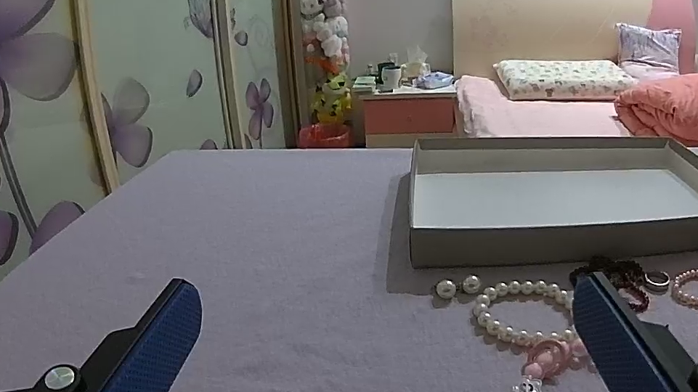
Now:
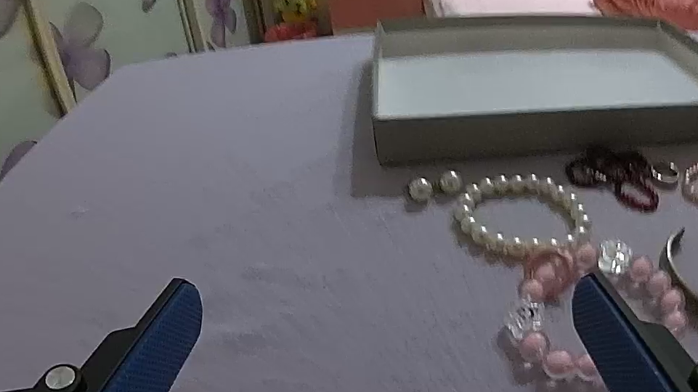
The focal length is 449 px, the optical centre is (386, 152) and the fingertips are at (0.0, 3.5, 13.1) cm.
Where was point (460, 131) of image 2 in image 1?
[483, 241]
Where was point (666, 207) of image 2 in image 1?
[655, 307]
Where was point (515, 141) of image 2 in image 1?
[529, 251]
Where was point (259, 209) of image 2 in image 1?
[305, 296]
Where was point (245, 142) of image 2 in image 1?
[290, 238]
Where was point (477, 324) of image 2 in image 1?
out of view
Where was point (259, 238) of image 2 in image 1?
[305, 320]
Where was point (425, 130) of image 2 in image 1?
[454, 239]
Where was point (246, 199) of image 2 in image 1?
[294, 287]
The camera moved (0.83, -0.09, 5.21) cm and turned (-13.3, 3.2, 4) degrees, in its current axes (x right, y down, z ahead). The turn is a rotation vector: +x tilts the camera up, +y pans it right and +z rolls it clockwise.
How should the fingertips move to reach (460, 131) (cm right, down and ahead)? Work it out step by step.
Same point in image 1: (483, 241)
Lens distortion: small
Without the rotation = (483, 241) rotated by (13.3, -3.2, -4) degrees = (458, 129)
Parallax in x = 458 - 460 = -2 px, too small to triangulate
Depth by eye: about 27.0 cm
Right of the camera = (x - centre x) * depth / focal length = (460 - 386) * 27.0 / 449 = 4.4 cm
Down from the camera = (y - centre y) * depth / focal length = (131 - 152) * 27.0 / 449 = -1.3 cm
Offset = (right, down, depth) - fingertips = (4.4, -1.3, 27.0) - (0.0, 3.5, 13.1) = (4.4, -4.8, 13.9) cm
Is that point where the fingertips would close? no
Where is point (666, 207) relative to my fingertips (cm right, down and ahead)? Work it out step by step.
Same point in image 1: (655, 307)
Lens distortion: too large to triangulate
Depth by eye: about 23.1 cm
Right of the camera: about 16.9 cm
Down from the camera: about 3.3 cm
Offset = (right, down, depth) - fingertips = (16.9, 3.3, 23.1) - (0.0, 3.5, 13.1) = (16.9, -0.2, 10.0) cm
Is that point where the fingertips would close? no
